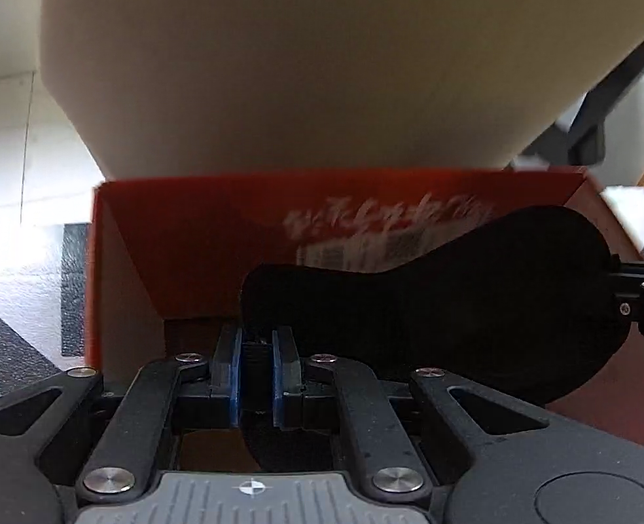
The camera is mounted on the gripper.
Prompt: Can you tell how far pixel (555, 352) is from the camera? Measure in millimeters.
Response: 205 mm

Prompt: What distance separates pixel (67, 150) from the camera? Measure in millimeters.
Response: 1131 mm

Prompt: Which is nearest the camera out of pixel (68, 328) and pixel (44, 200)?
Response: Pixel (68, 328)

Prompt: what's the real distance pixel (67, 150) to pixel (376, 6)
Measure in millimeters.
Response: 1165 mm

